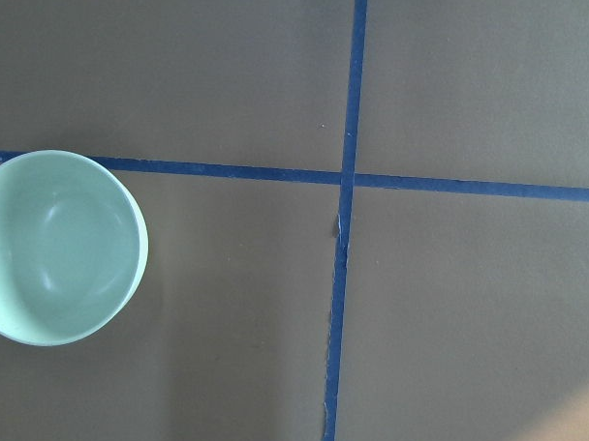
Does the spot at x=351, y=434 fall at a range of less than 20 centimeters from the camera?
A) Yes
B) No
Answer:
B
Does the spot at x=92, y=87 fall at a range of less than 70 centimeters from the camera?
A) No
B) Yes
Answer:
B
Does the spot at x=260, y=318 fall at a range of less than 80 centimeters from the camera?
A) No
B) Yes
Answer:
B
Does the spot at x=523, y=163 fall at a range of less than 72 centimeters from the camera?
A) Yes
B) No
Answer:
A
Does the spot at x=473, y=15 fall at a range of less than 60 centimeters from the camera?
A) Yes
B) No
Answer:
A
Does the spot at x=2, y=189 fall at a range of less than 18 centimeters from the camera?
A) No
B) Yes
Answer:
A
